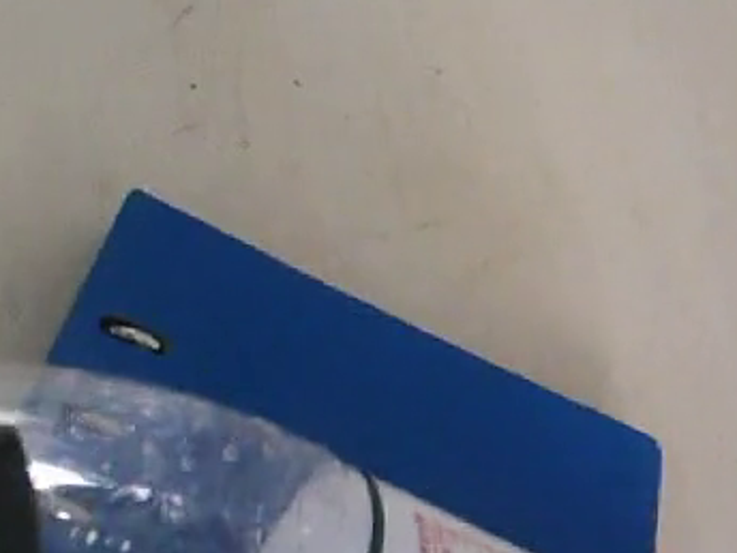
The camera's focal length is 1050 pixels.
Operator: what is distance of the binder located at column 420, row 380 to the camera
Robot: Around 25.1 cm.
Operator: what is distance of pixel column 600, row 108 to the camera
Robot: Around 33.6 cm.
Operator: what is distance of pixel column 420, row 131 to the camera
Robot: Around 30.4 cm.
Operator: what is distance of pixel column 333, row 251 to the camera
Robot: Around 27.6 cm.
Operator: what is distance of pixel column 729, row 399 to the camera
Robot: Around 30.2 cm.
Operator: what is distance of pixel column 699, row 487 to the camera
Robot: Around 9.6 cm.
